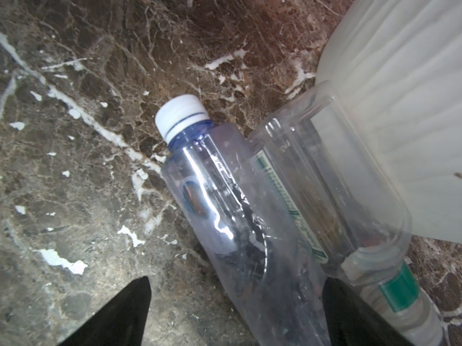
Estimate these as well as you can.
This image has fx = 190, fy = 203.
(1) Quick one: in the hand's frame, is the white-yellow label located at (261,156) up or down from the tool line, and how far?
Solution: That's 4.7 cm up, gripper frame.
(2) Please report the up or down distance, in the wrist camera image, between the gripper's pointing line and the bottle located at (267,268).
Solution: It's 0.6 cm up.
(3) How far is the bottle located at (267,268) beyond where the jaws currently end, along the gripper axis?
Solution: 0.6 cm more.
